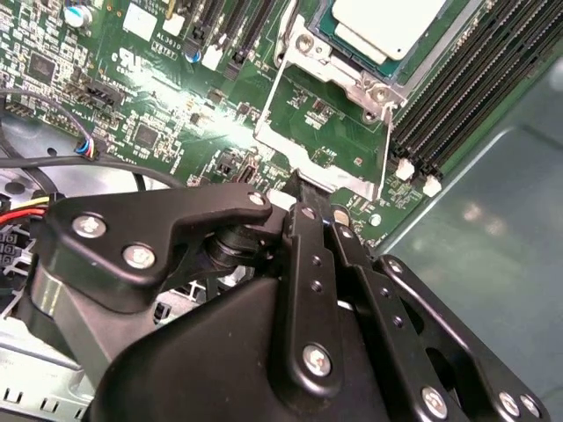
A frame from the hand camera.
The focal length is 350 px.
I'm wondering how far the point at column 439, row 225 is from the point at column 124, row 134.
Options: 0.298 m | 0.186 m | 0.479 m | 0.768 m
0.186 m
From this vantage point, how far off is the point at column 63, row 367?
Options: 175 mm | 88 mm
175 mm
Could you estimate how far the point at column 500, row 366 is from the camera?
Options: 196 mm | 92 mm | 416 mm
92 mm
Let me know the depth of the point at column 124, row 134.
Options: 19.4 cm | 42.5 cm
19.4 cm
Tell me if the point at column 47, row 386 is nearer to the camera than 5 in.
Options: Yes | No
No
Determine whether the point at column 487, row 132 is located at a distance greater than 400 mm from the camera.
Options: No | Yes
No
